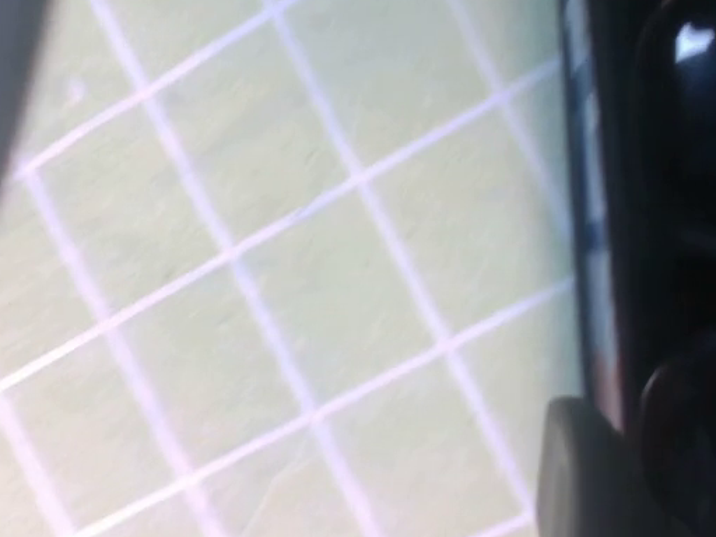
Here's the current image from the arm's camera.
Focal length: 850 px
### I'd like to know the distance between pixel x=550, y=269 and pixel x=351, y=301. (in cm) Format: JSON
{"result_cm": 5.1}

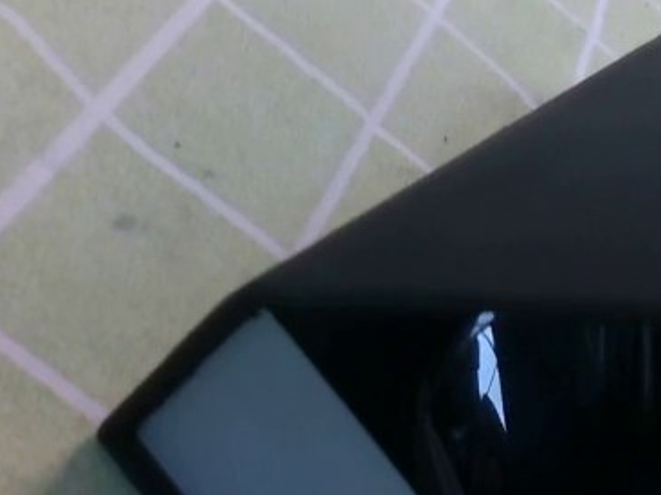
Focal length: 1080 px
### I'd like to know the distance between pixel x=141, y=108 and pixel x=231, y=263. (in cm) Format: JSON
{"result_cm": 3.1}

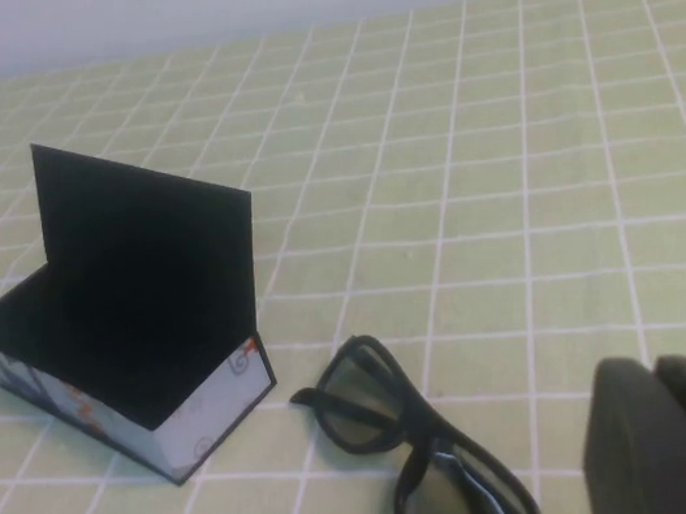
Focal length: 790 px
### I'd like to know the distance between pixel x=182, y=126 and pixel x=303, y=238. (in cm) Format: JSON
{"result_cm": 23.9}

